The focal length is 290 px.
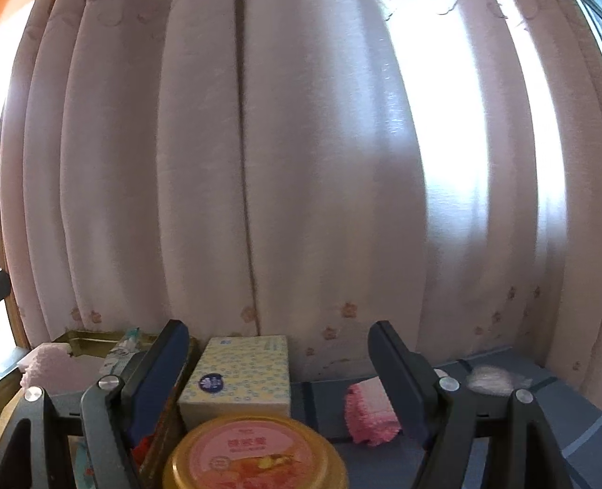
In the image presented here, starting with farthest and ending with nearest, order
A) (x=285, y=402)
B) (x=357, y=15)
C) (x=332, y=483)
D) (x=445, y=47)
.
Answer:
1. (x=445, y=47)
2. (x=357, y=15)
3. (x=285, y=402)
4. (x=332, y=483)

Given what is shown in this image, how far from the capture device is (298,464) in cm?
13.3

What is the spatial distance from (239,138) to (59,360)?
26.6 cm

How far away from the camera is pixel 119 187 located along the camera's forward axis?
10.37 inches

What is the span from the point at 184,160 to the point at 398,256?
24.0 cm

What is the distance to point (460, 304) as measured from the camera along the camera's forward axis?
12.33 inches

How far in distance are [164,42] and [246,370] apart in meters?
0.364

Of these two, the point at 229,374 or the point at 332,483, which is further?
the point at 229,374

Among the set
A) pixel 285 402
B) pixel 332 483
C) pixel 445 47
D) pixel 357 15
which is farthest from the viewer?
pixel 445 47

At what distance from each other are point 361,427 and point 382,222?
0.625 ft

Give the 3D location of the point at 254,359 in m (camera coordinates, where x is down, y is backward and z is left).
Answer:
(0.113, -0.264, 0.044)

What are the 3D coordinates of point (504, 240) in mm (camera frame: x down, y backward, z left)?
(-6, -293, -252)

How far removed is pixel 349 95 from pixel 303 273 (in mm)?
189

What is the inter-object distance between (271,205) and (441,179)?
188 mm

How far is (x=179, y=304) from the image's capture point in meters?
0.303

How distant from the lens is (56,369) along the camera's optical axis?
5.76 inches

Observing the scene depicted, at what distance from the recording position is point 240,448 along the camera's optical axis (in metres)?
0.145

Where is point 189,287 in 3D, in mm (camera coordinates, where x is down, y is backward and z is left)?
(48, -299, 121)

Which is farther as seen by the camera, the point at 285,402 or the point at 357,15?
the point at 357,15

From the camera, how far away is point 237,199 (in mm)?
286

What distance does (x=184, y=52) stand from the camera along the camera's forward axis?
0.240m

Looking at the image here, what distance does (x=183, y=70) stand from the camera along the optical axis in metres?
0.245

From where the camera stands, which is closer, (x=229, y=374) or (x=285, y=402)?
(x=285, y=402)
